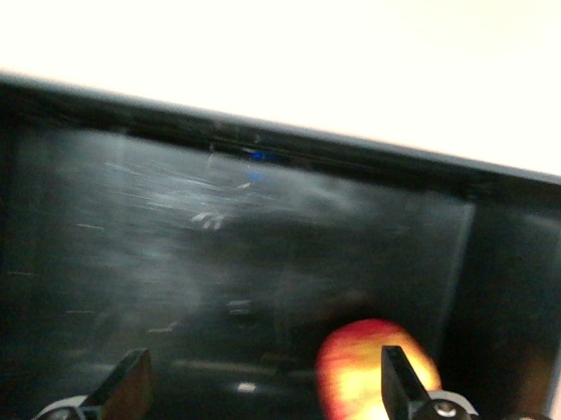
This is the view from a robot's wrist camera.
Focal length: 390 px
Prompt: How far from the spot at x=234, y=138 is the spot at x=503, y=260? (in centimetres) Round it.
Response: It comes to 18 cm.

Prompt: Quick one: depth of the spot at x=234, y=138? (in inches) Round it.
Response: 9 in, roughly.

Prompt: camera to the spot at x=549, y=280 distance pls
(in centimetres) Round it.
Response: Depth: 21 cm.

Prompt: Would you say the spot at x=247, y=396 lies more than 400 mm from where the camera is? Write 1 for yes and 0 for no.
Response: 0

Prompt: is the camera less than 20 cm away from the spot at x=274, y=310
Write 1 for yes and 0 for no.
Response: 0

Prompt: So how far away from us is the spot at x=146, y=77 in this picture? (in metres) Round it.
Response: Somewhere near 0.26 m.

